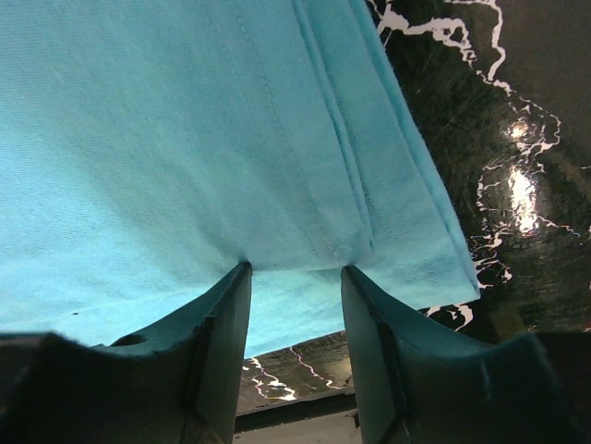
> depth of point (136, 74)
Estimated at 89 mm.
> Compute the depth of point (111, 56) in camera coordinates.
About 86 mm.
> What's the depth of point (312, 261) in this frame?
Looks like 144 mm.
> For this image, determine the depth of point (572, 187).
About 128 mm from the camera.
> Camera-to-point (433, 274) range?
The camera is 152 mm from point (433, 274).
> Say whether point (295, 86) sits closer to the lens than point (258, 388) does. Write 1 for yes and 0 for no.
1
